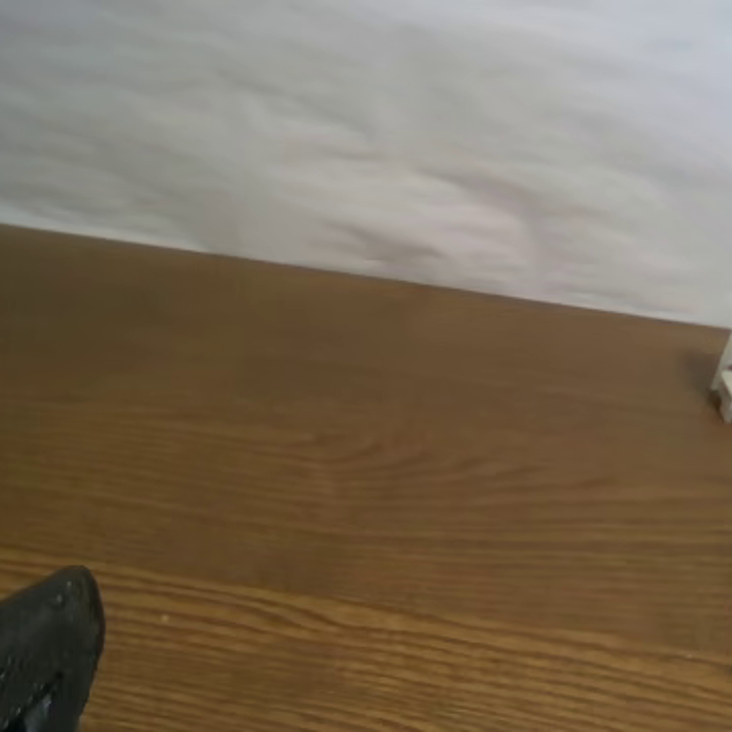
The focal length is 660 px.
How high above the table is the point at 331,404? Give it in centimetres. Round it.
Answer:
0 cm.
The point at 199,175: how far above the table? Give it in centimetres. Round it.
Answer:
8 cm.
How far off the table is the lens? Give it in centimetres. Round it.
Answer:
25 cm.
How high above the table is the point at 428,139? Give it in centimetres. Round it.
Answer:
13 cm.
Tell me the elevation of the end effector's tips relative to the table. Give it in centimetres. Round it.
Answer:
17 cm.
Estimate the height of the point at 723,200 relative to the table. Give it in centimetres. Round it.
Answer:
12 cm.
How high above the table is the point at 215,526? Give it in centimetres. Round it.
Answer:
0 cm.
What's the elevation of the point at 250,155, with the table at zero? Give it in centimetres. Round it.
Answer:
10 cm.
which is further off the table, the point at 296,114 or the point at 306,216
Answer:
The point at 296,114.
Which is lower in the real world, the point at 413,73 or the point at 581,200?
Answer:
The point at 581,200.
